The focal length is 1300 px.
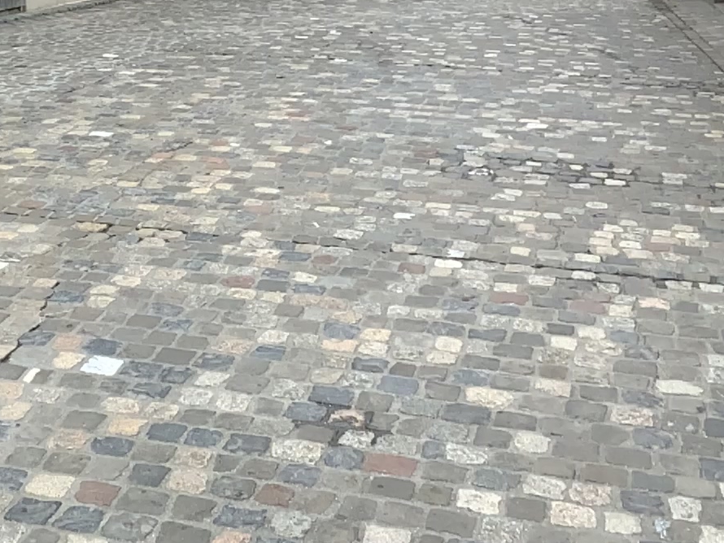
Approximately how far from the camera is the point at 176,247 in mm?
4191

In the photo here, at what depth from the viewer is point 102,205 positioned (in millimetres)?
4622

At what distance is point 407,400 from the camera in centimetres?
319

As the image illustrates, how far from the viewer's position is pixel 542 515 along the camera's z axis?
2704mm

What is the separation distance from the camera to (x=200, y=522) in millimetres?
2626

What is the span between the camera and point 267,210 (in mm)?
4611

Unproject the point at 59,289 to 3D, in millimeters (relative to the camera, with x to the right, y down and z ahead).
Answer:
(-891, 59, 3795)

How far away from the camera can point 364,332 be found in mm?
3567

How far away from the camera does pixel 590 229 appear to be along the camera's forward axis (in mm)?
4573

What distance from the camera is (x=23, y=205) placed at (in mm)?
4609
